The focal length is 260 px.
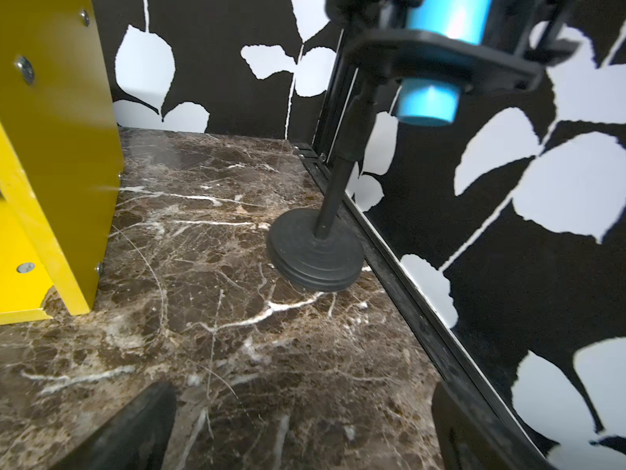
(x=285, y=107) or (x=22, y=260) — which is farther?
(x=285, y=107)

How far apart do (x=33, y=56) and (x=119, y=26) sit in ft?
0.891

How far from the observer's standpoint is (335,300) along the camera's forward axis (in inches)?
10.04

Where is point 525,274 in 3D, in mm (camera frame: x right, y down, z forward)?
(208, 36, 269)

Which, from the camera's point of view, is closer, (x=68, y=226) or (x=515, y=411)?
(x=68, y=226)

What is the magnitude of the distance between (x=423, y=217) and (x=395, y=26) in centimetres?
28.0

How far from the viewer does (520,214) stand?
270mm

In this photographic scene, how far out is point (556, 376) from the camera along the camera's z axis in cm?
25.1

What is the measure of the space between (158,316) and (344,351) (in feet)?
0.494

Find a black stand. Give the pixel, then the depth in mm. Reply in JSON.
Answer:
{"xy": [313, 253], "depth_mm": 264}

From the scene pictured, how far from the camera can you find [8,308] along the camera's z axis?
15.9 cm

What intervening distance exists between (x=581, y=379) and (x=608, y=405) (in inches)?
0.80

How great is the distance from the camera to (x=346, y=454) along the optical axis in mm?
170

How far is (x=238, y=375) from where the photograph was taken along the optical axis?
18.5 centimetres

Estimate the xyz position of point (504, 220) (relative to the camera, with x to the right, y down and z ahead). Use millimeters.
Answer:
(196, -14, 282)

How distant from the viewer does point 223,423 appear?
0.162m

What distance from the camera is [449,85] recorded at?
0.117 metres

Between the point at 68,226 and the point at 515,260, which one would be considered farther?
the point at 515,260
